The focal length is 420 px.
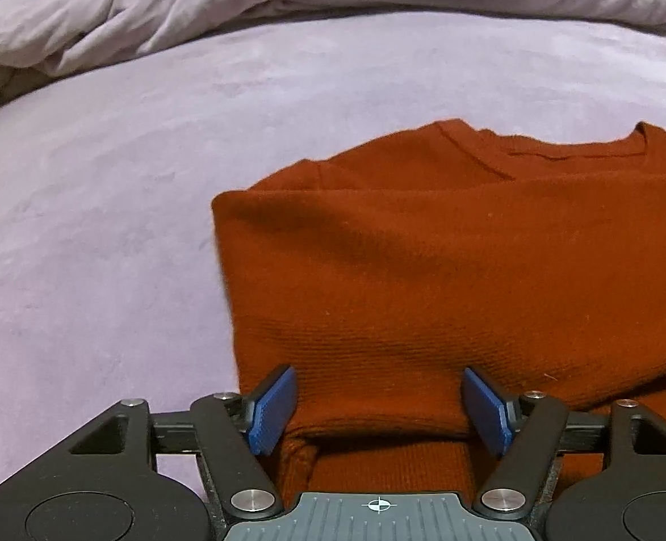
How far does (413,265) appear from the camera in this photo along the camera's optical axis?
17.8cm

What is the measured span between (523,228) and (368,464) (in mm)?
128

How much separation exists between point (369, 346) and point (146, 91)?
0.468m

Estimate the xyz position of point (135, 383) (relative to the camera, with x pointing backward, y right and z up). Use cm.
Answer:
(-17.9, -9.3, -5.2)

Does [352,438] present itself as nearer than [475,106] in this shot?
Yes

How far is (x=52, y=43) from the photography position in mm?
598

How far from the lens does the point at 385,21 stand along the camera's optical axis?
549 millimetres

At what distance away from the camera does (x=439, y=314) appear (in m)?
0.160

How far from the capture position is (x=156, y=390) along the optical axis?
0.175 m

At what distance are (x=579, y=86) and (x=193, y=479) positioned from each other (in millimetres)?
445

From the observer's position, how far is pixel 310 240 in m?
0.202

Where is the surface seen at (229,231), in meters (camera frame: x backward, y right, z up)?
(-0.223, -0.056, 0.021)

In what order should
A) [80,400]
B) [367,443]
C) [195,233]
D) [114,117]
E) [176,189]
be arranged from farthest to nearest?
1. [114,117]
2. [176,189]
3. [195,233]
4. [80,400]
5. [367,443]

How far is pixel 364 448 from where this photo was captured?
14.1 cm

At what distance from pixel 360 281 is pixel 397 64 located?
12.48 inches

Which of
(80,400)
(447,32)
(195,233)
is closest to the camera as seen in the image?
(80,400)

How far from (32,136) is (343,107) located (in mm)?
439

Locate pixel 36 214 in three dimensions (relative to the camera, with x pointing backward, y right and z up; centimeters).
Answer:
(-30.3, -26.1, 4.9)

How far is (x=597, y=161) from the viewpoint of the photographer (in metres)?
0.243

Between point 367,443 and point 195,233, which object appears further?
point 195,233

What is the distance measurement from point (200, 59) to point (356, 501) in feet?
1.964

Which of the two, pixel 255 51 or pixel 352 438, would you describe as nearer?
pixel 352 438

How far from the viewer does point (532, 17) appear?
55.4 cm
